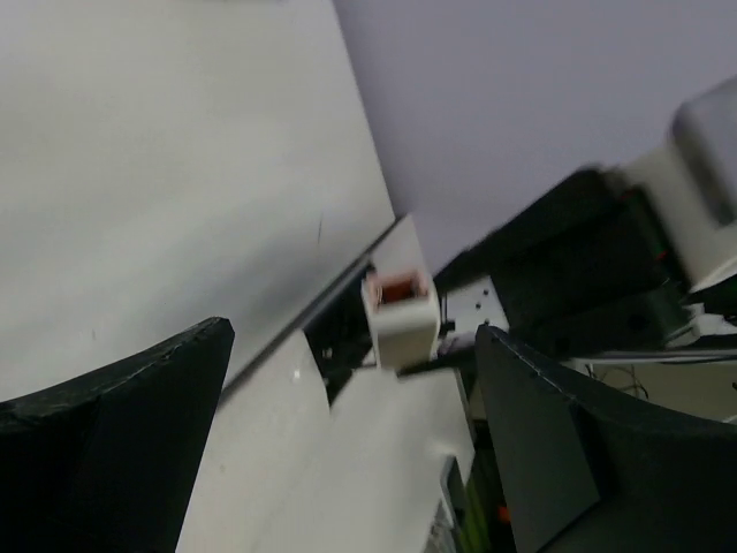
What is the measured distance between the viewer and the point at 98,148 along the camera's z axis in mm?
340

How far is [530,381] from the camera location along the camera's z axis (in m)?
0.096

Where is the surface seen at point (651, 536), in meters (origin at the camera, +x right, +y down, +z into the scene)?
(0.038, 0.035, 0.061)

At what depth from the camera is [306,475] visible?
0.529 m

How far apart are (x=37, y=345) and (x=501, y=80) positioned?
2.169 feet

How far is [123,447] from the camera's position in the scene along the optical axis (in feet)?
0.288

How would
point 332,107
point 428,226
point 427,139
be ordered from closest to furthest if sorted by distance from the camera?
point 332,107 < point 427,139 < point 428,226

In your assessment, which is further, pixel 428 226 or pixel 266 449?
pixel 428 226

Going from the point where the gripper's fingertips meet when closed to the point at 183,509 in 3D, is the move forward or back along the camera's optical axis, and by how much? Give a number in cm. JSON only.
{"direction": "back", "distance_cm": 3.3}

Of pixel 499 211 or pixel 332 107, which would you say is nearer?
pixel 332 107

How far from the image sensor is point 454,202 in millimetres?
794

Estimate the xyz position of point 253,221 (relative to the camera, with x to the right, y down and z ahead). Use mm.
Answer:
(-123, -63, 485)

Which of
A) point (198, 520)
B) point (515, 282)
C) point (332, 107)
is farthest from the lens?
point (332, 107)

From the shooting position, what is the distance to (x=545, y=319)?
0.206m

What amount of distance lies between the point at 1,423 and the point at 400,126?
766mm

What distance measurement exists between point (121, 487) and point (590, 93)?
0.727m

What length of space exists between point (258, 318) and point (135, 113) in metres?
0.222

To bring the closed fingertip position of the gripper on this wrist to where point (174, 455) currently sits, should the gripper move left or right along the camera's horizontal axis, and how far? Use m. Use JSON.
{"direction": "left", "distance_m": 0.041}

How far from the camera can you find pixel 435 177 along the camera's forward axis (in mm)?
786

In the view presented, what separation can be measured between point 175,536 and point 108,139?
33.1 cm

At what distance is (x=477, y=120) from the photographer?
714 mm

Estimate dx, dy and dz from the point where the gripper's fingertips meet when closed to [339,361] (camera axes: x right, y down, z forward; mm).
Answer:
(-32, 88, 439)

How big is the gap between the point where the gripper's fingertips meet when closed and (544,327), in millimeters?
102

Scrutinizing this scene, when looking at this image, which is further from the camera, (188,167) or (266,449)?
(266,449)

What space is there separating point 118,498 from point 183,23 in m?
0.460

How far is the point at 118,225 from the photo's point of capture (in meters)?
0.350

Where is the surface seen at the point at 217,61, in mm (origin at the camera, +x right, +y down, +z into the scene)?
(-154, -223, 458)
